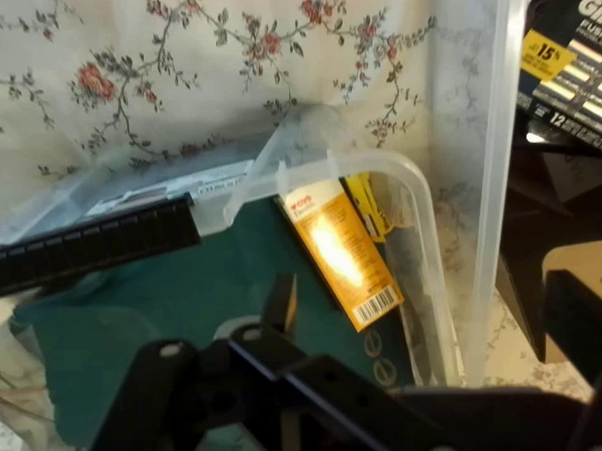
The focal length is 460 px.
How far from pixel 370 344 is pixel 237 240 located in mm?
170

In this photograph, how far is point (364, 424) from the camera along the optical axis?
0.077 m

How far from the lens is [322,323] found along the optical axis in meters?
0.405

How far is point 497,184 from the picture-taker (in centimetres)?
24.3

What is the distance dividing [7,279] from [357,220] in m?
0.231

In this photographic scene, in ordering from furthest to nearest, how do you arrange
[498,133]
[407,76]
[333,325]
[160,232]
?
[407,76] > [333,325] > [160,232] > [498,133]

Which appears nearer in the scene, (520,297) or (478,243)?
(478,243)

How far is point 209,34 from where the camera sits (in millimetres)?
450

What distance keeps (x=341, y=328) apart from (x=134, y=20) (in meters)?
0.344

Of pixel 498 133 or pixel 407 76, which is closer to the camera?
pixel 498 133

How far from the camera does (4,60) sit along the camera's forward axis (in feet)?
1.490

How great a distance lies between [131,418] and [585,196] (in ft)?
1.754

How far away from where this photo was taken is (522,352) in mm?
628

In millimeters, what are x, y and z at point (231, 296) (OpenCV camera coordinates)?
(-52, 54, 354)

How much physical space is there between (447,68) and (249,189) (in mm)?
291

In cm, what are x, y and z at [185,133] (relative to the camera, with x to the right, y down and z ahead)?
(-12.1, -9.8, 49.8)

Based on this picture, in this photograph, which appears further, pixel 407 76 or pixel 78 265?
pixel 407 76

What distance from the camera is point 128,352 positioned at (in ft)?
0.980

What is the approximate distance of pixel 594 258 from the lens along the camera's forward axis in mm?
317

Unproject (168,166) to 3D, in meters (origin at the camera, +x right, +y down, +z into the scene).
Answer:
(-0.142, -0.064, 0.513)

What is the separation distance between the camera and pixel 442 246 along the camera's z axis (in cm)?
56.3

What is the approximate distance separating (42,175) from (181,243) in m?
0.340

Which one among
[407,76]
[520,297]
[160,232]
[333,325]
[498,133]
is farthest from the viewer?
[407,76]
